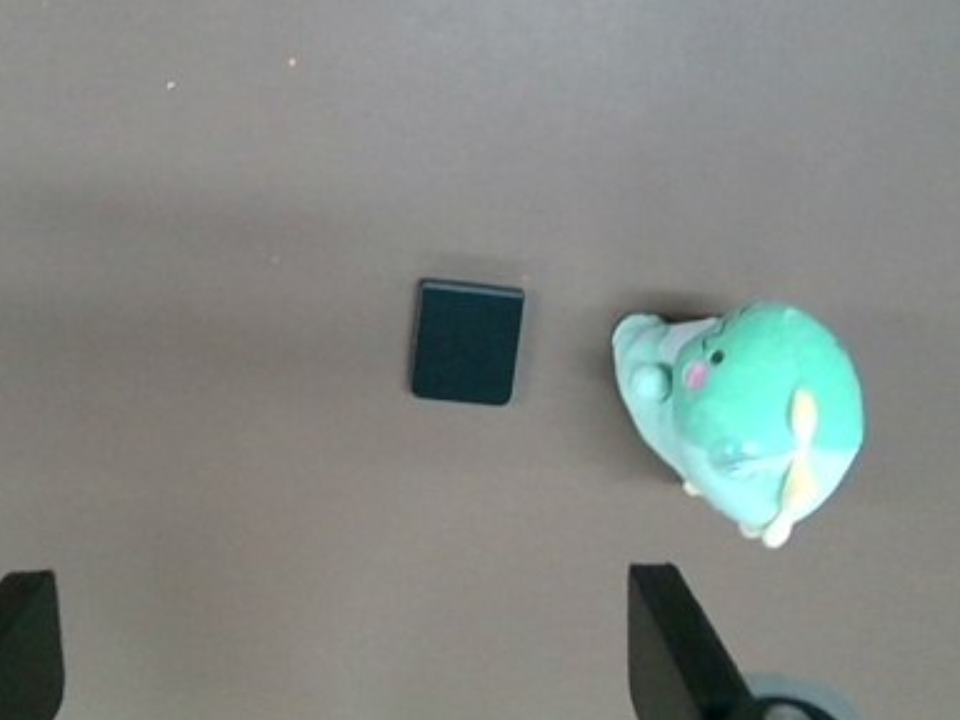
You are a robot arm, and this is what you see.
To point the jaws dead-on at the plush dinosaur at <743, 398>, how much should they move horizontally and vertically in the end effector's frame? 19.2 centimeters to the right, 6.8 centimeters down
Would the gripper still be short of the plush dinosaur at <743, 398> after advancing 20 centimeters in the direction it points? yes
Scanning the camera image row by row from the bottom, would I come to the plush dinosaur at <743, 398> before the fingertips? no
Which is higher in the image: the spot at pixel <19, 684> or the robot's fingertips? the robot's fingertips
